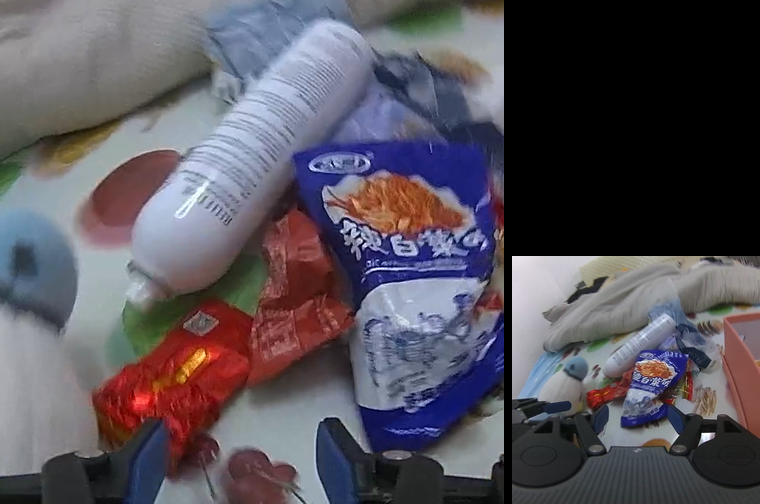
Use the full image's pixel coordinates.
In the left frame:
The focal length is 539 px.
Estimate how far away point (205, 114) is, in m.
0.434
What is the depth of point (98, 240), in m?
0.357
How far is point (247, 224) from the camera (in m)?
0.291
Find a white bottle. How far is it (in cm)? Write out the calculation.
Location: (267, 158)
Endpoints: (208, 137), (278, 196)
Apparent size = sqrt((278 - 208)^2 + (196 - 137)^2) = 92 px
True size: about 5.3 cm
Depth = focal length * true size / apparent size = 539 * 5.3 / 92 = 31.1 cm
